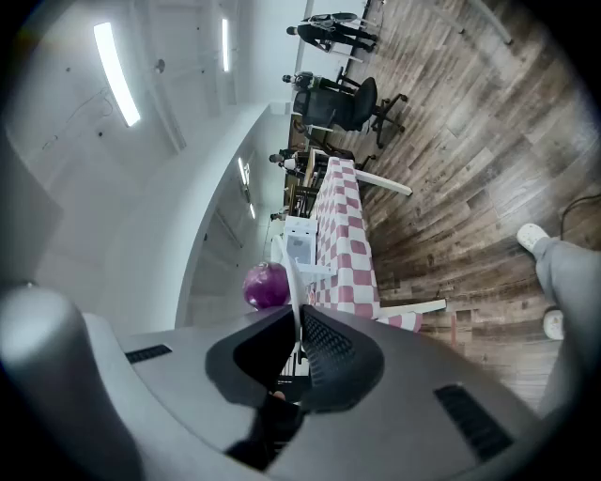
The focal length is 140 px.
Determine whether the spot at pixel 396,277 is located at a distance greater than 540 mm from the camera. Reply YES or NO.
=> YES.
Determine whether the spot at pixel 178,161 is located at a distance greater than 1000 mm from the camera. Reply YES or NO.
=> YES.
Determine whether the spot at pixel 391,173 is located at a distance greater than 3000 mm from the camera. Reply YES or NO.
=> NO.
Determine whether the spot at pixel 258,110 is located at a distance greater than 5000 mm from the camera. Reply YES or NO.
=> NO.
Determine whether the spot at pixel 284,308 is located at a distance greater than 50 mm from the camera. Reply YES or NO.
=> YES.
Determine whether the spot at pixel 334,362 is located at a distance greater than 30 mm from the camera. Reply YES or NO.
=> YES.
